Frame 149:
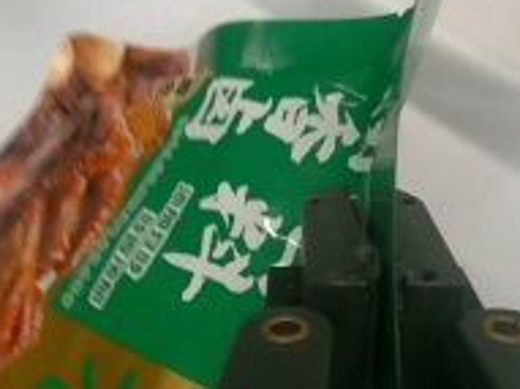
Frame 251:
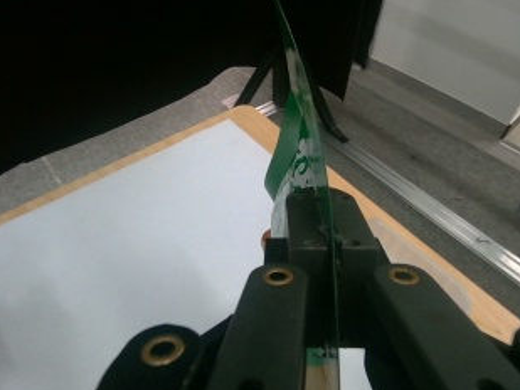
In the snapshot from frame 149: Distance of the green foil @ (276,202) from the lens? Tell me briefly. Roughly 19.3 centimetres from the viewpoint.
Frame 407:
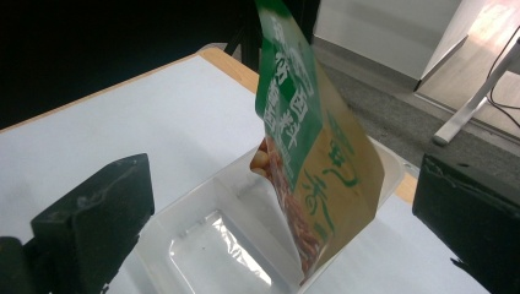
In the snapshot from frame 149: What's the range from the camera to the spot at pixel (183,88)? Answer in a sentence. I'd say 22.6 centimetres.
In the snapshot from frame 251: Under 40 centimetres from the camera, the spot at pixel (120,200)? No.
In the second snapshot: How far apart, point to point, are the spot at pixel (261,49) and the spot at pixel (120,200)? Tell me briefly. About 125.0 centimetres, straight-line.
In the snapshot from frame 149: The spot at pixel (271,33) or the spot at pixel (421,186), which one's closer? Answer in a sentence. It's the spot at pixel (421,186).
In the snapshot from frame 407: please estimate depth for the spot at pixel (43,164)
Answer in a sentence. It's about 36.1 centimetres away.
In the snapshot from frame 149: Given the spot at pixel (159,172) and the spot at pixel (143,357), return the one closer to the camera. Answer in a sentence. The spot at pixel (143,357) is closer.
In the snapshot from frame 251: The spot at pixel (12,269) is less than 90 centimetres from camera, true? Yes.
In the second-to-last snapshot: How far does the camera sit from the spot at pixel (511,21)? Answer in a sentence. The camera is 129.6 centimetres from the spot at pixel (511,21).
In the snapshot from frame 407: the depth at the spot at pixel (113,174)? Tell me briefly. Roughly 7.1 centimetres.
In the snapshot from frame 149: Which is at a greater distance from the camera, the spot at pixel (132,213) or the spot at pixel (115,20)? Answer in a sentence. That would be the spot at pixel (115,20).
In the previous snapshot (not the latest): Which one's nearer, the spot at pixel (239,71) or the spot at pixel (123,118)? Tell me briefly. Should be the spot at pixel (123,118).
